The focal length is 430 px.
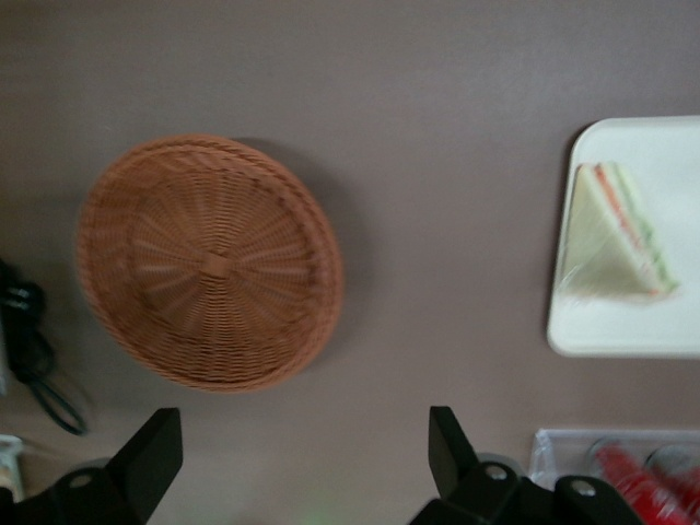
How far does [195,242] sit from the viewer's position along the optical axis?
19.22 inches

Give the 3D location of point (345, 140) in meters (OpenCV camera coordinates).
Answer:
(-0.009, -0.137, 0.454)

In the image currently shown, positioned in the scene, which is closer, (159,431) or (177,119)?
(159,431)

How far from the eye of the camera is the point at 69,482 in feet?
0.326

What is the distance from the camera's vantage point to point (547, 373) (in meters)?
0.526

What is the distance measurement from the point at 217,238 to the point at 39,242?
0.231 meters

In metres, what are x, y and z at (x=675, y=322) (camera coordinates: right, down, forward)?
(0.376, 0.063, 0.491)

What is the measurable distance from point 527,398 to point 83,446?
0.630 meters

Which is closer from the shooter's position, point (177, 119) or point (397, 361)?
point (177, 119)

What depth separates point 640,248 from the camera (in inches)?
18.37

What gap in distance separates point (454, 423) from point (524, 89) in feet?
1.302

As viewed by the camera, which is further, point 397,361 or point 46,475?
point 46,475

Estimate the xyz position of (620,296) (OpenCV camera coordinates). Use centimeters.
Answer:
(30.8, 3.3, 48.5)

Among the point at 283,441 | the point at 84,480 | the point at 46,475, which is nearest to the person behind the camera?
the point at 84,480

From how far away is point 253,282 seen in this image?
0.500m

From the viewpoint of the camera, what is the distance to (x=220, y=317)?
51.8 cm

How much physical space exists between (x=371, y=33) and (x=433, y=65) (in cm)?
7.0

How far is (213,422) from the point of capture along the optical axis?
58.7cm

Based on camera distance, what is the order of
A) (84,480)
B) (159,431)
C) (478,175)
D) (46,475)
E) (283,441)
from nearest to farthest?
(84,480) < (159,431) < (478,175) < (283,441) < (46,475)

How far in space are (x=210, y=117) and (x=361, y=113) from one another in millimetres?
163

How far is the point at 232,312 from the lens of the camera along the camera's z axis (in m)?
0.514

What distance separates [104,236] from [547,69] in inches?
19.56

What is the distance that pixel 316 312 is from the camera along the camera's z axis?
47.9 centimetres
